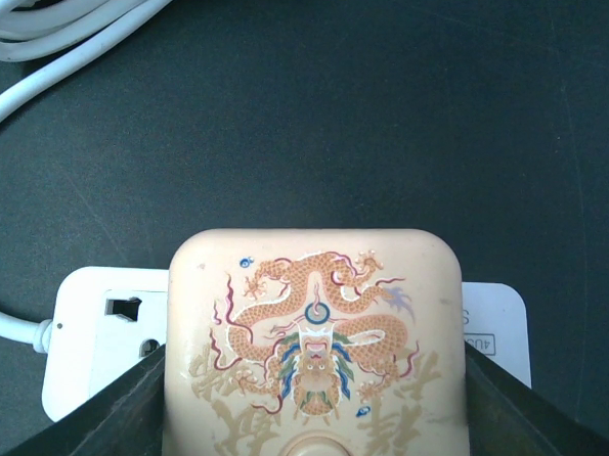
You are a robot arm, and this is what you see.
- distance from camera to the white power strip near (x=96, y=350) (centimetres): 13
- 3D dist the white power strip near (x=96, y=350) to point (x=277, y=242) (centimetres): 9
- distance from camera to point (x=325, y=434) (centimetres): 7
